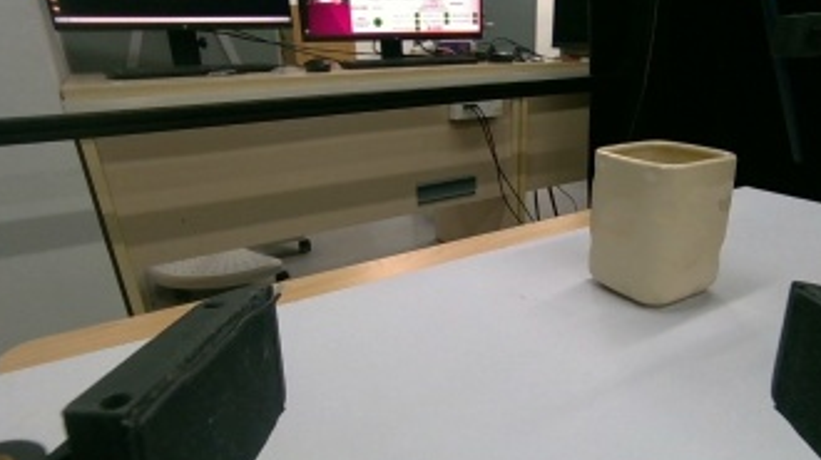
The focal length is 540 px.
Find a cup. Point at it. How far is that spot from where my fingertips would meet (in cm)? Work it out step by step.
Where the fingertips would meet: at (514, 309), depth: about 11.4 cm
Cup: at (663, 180), depth: about 35.6 cm
Forward = object depth - fingertip depth = 35.6 - 11.4 = 24.2 cm
Right of the fingertips: about 11.9 cm
Down from the fingertips: about -6.9 cm
Straight-line distance = sqrt(forward^2 + right^2 + down^2) = sqrt(24.2^2 + 11.9^2 + (-6.9)^2) = 27.8 cm
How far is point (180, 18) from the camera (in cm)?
146.4
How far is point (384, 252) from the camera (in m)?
2.136
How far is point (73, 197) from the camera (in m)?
1.144
